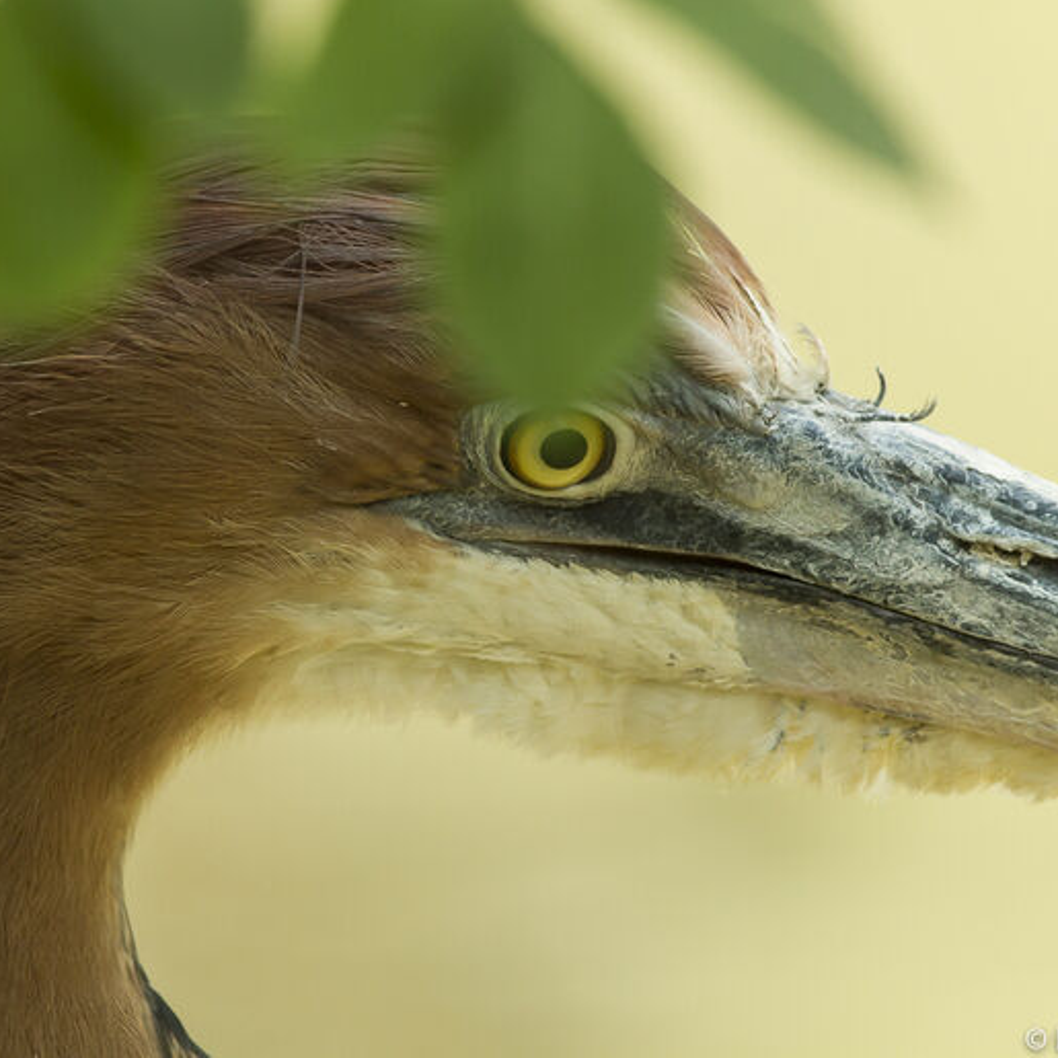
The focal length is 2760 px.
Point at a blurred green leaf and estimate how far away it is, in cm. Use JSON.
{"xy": [551, 235], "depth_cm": 31.7}
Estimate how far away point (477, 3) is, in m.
0.318
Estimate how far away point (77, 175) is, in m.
0.325
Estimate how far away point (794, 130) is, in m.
0.311
